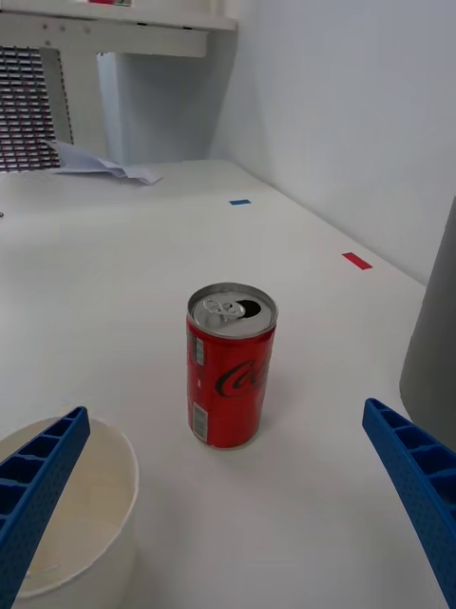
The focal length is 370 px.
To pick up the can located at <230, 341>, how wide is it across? Probably around 48 millimeters.
